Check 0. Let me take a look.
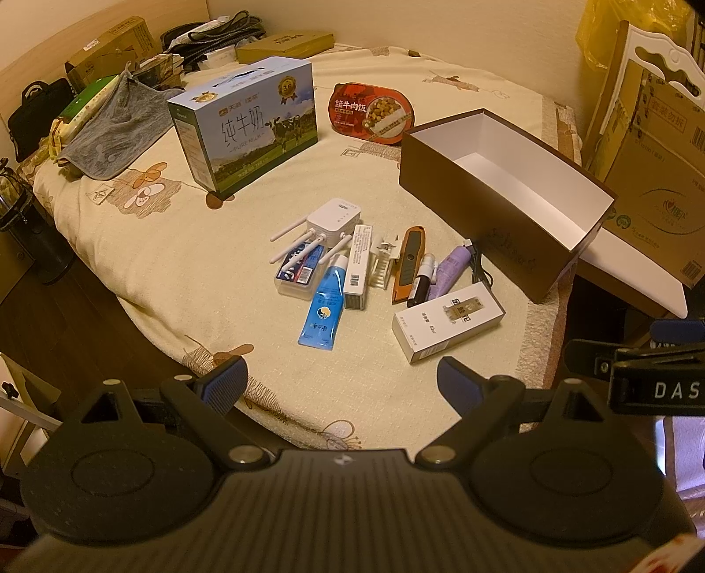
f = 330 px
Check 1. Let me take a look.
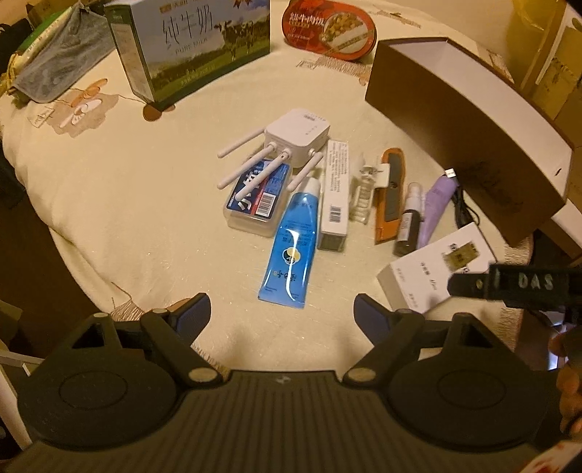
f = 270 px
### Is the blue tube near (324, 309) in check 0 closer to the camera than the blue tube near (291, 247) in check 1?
No

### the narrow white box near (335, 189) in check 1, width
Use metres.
0.027 metres

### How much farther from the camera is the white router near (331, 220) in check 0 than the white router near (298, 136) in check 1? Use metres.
0.195 metres

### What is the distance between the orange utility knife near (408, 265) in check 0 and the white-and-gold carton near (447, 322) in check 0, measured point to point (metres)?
0.117 metres

